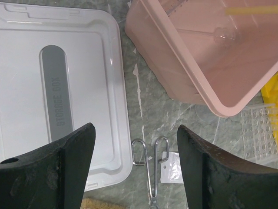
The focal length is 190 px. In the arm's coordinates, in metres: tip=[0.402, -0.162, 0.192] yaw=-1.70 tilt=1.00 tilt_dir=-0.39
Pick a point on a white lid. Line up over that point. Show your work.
White lid: at (11, 87)
Going straight down, the gripper lands at: (101, 121)
Gap right in the image ≈ -0.126 m
Gap up in the image ≈ 0.047 m
Image right, in the arm's axes = (cos(yaw), sin(yaw)) = (cos(-1.70), sin(-1.70)) = (-0.129, -0.992)
Image up, in the arm's axes = (-sin(yaw), cos(yaw)) = (0.992, -0.129)
Move = gap right · image right + gap up · image up = -0.126 · (-0.129, -0.992) + 0.047 · (0.992, -0.129) = (0.063, 0.119) m
New position = tip + move = (0.402, -0.162) + (0.063, 0.119) = (0.465, -0.043) m
Length of the move = √(0.063² + 0.119²) = 0.135 m
Already lined up (within 0.02 m)? 0.135 ≥ 0.02, so no
